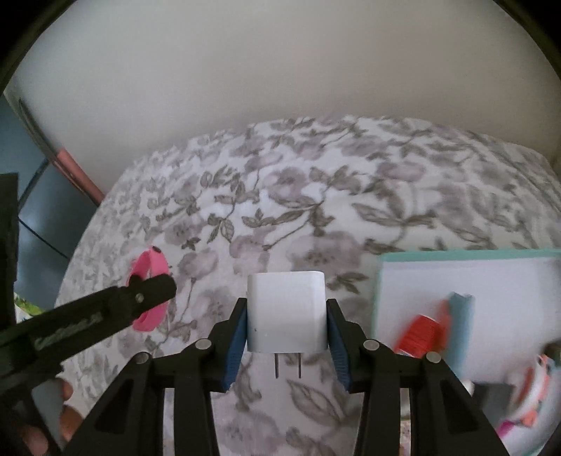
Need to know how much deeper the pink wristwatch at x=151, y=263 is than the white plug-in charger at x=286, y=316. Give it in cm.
Roughly 3.5 cm.
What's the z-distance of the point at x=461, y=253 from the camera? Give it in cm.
Roughly 14.2 cm.
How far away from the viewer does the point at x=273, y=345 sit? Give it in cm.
Roughly 9.2 cm.
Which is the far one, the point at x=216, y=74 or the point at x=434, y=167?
The point at x=216, y=74.
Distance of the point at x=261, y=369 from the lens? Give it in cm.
Roughly 17.6 cm.
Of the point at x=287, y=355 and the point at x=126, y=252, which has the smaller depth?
The point at x=287, y=355.
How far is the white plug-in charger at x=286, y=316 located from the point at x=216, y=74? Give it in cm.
Roughly 51.1 cm.
